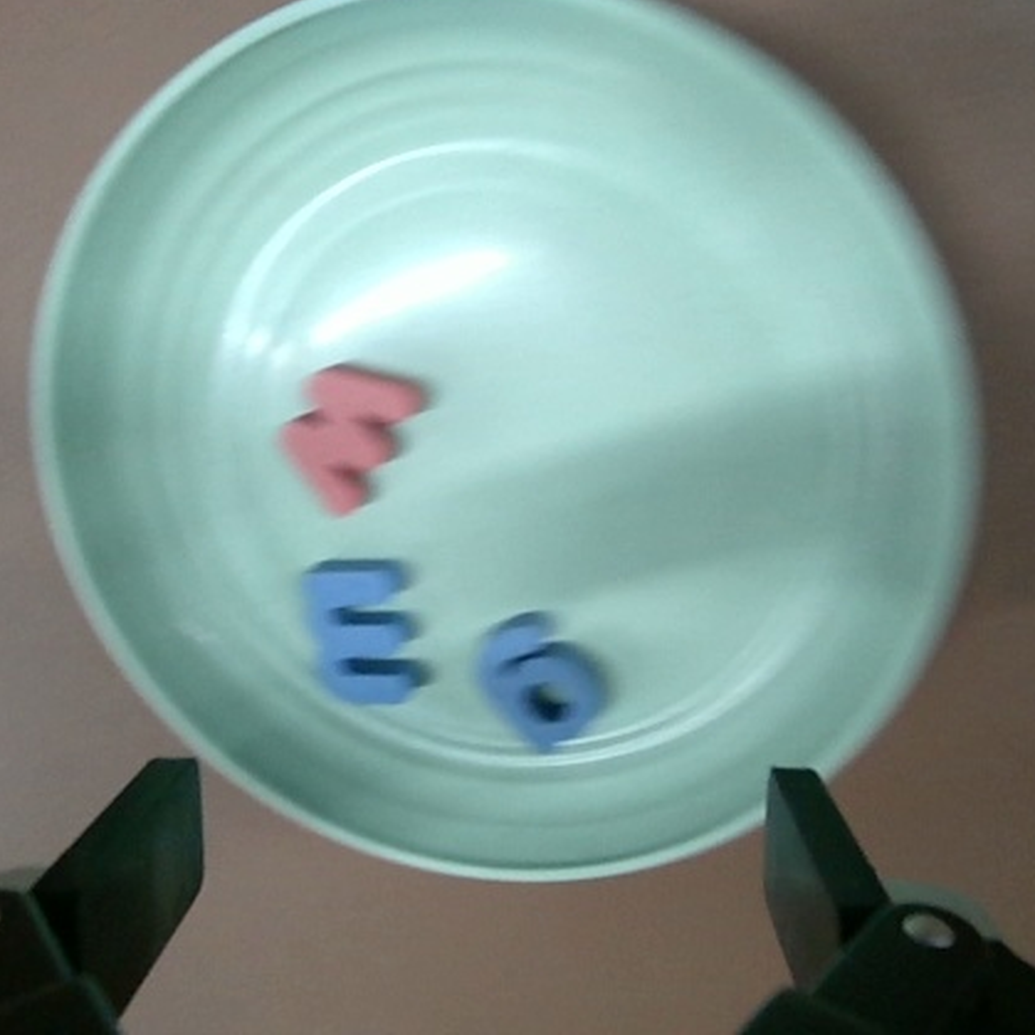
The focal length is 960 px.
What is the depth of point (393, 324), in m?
0.217
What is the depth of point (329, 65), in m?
0.193
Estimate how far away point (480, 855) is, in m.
0.234
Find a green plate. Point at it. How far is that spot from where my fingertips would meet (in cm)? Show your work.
Where the fingertips would meet: at (486, 814), depth ≈ 16.4 cm
Green plate: at (519, 193), depth ≈ 20.4 cm
Forward = object depth − fingertip depth = 20.4 − 16.4 = 4.0 cm
Right of the fingertips ≈ 0.5 cm
Down from the fingertips ≈ -11.7 cm
Straight-line distance = √(forward² + right² + down²) = √(4.0² + 0.5² + (-11.7)²) = 12.4 cm
